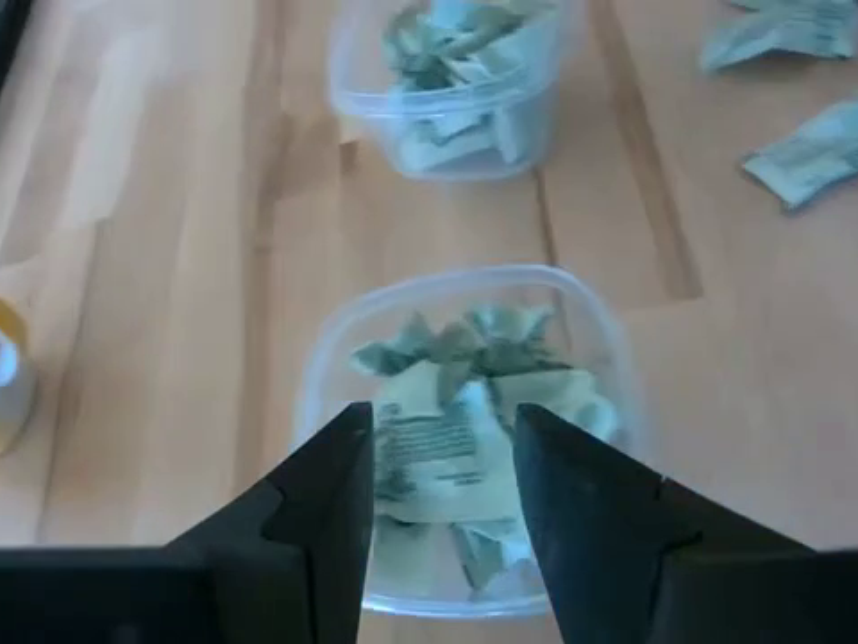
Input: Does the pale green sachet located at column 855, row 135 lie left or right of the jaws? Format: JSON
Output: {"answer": "right"}
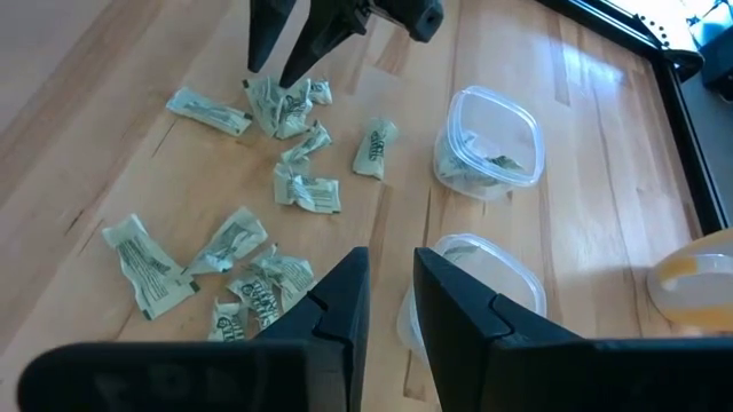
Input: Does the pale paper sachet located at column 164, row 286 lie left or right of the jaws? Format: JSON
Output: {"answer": "left"}
